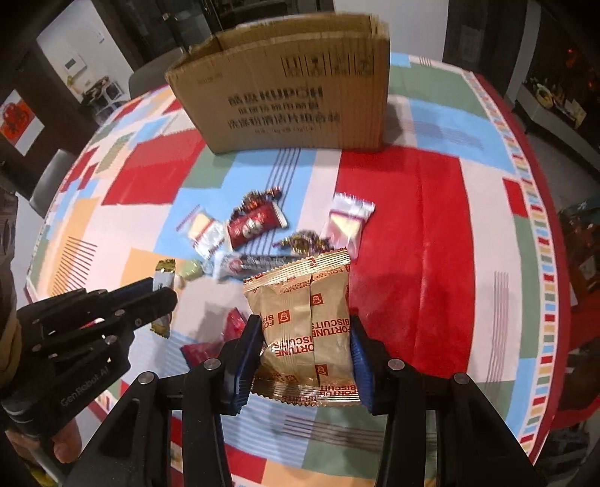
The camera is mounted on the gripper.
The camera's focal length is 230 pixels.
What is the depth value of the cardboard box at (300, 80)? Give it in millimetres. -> 170
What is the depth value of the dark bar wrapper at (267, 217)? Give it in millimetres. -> 225
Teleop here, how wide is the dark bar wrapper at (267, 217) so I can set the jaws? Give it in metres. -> 0.027
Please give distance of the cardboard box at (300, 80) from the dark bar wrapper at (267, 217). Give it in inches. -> 5.6
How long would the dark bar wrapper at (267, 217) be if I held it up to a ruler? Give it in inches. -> 2.3
